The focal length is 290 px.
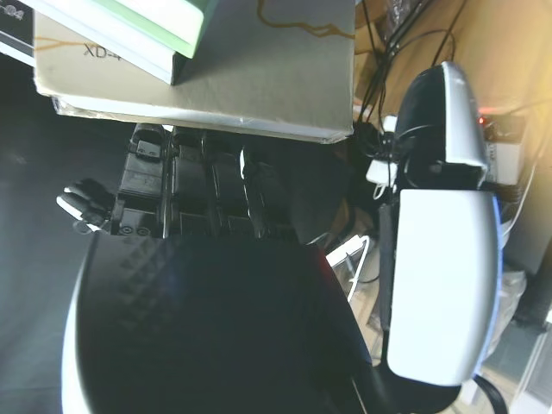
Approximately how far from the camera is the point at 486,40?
1.642ft

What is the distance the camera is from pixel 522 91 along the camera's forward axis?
457 mm

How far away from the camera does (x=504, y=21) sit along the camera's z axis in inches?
18.93

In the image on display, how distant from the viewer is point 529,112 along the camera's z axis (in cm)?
46.0

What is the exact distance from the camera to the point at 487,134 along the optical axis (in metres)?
0.50

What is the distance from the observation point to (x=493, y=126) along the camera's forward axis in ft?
1.61
